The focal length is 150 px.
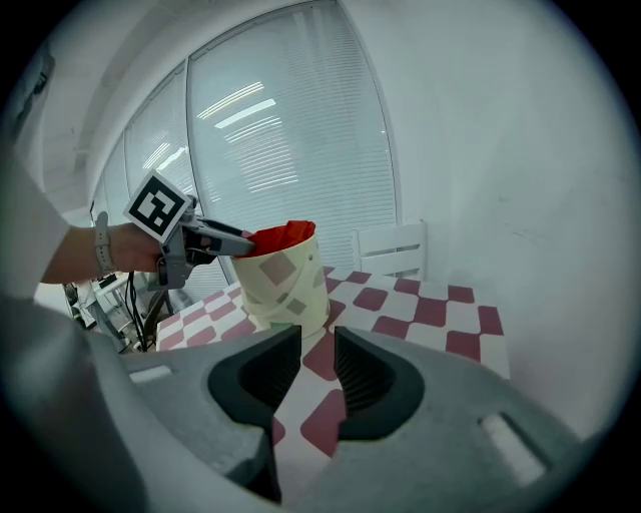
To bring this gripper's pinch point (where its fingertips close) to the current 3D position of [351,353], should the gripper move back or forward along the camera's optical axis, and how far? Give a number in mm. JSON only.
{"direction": "back", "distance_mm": 24}

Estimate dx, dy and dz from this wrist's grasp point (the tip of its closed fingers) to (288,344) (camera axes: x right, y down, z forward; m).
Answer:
(-0.012, 0.005, -0.018)

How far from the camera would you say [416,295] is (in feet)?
1.09

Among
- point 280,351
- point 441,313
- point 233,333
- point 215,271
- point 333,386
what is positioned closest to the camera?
point 280,351

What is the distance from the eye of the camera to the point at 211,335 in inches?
12.24

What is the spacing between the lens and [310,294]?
269 mm

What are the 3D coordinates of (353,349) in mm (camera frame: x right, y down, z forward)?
(20, 57, 81)

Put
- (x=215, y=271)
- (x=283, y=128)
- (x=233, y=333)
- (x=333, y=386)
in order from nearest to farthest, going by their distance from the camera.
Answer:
(x=333, y=386) < (x=233, y=333) < (x=283, y=128) < (x=215, y=271)

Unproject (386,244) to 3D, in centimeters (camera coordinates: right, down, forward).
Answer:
(31.2, -4.1, 67.0)

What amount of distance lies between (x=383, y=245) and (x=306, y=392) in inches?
24.92

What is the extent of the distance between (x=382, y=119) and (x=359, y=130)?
0.398ft

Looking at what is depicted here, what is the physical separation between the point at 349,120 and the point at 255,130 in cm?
46.3

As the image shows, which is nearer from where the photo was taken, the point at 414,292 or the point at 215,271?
the point at 414,292

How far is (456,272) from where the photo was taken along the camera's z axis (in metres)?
0.63

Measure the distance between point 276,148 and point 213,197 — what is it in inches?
19.04

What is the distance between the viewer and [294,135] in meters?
0.61

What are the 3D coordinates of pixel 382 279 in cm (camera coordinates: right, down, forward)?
(18.9, 7.5, 43.0)

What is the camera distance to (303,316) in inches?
10.58

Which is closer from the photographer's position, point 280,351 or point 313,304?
point 280,351

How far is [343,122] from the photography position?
0.56 meters

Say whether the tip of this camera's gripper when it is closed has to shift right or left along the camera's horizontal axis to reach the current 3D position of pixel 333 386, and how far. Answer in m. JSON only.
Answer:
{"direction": "right", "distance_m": 0.028}

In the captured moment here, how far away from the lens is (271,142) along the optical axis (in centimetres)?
63.5

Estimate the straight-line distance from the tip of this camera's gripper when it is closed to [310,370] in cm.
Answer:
17.9

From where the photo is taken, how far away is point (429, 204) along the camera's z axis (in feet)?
2.00

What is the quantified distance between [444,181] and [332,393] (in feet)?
2.87

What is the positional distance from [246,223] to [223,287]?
0.55m

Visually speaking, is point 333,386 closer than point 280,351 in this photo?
No
